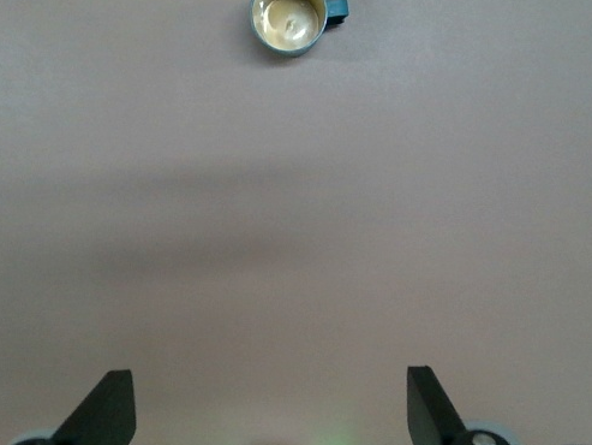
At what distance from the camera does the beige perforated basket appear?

The camera can't see the beige perforated basket from here.

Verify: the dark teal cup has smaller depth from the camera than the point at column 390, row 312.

Yep

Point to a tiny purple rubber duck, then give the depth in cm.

No tiny purple rubber duck in view, so I can't say.

